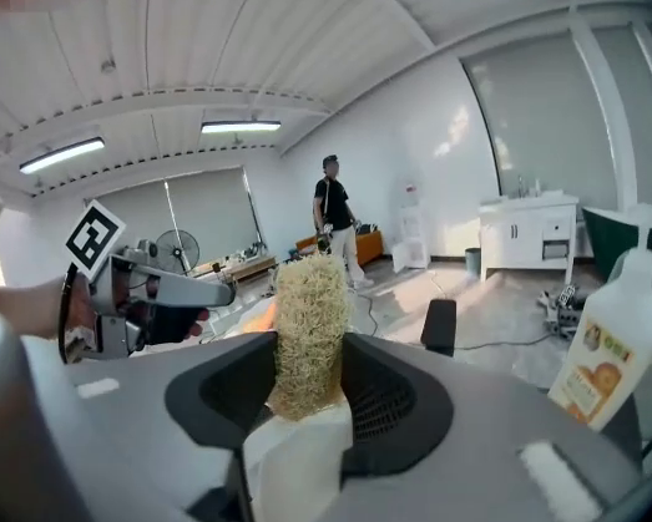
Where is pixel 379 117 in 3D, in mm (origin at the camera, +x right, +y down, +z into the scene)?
(793, -1989, 2164)

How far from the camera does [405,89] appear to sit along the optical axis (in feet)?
5.678

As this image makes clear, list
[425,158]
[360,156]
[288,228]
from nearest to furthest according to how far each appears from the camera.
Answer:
[425,158] → [360,156] → [288,228]

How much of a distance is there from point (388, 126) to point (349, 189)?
3.972 feet

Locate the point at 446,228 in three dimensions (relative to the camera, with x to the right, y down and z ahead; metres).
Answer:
(1.569, -0.387, 2.199)

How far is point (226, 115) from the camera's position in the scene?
6.542ft

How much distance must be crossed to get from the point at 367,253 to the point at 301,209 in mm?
2163

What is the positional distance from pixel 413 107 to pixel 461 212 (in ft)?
4.730

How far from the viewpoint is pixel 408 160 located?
2181 mm

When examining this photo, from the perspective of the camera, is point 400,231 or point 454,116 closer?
point 454,116

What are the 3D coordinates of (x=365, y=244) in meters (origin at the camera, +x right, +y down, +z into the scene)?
(0.605, -0.239, 2.809)

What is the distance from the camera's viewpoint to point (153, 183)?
2.544 metres

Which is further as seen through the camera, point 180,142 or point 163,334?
point 180,142

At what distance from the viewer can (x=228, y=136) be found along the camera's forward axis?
2.644m

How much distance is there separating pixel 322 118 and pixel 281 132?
3.150ft

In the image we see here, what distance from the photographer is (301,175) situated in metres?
3.764

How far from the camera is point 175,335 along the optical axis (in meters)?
0.184

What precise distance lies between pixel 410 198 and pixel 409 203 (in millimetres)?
75

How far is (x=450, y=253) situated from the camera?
2.283m

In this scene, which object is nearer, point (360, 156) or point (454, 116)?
point (454, 116)

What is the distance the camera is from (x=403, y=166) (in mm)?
2269

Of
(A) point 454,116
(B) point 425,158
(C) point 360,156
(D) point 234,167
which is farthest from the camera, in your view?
(D) point 234,167

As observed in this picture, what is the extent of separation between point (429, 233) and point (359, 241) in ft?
3.228
